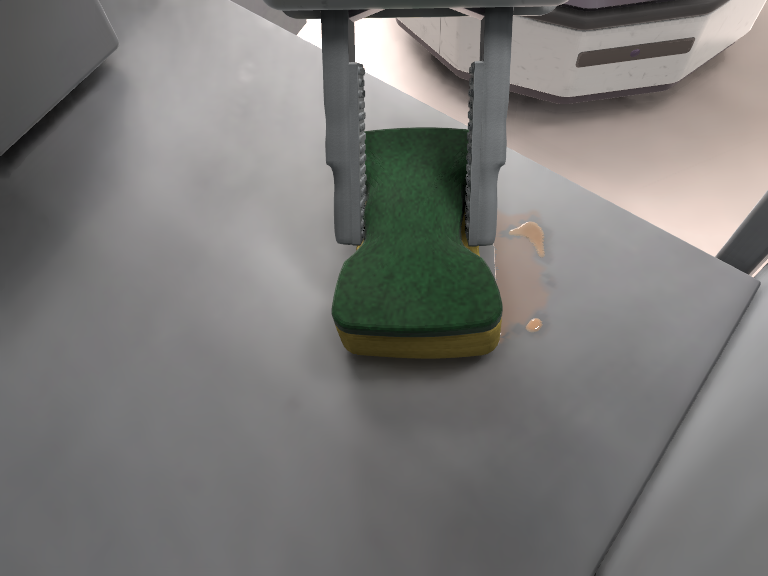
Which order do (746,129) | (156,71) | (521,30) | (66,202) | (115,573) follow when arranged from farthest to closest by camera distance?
(746,129), (521,30), (156,71), (66,202), (115,573)

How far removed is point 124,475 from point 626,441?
0.633ft

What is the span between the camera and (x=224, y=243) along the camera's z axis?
29.7 centimetres

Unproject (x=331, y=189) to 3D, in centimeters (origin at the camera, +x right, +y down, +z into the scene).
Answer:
(-2.5, -4.7, 30.8)

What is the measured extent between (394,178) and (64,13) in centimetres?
18.1

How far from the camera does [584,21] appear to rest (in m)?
0.718

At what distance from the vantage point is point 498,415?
9.96 inches

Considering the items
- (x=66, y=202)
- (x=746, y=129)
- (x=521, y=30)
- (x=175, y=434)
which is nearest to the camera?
(x=175, y=434)

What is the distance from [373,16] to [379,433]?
0.540ft

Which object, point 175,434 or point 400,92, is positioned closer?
point 175,434

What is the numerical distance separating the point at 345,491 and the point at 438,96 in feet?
2.480

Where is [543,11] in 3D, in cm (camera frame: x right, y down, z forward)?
(6.2, -10.8, 25.1)

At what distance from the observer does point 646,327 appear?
267mm

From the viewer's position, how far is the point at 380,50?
95.7cm

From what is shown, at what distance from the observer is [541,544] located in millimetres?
230

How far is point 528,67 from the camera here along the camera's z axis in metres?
0.803

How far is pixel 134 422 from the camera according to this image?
259 millimetres

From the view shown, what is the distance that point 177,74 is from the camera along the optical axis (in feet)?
1.145

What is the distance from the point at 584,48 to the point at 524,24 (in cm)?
7.5

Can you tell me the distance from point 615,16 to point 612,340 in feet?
1.900

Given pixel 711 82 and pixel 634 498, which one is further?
pixel 711 82

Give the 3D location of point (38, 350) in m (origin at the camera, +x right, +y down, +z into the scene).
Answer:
(-0.148, 0.027, 0.276)

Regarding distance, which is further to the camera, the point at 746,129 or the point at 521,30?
the point at 746,129
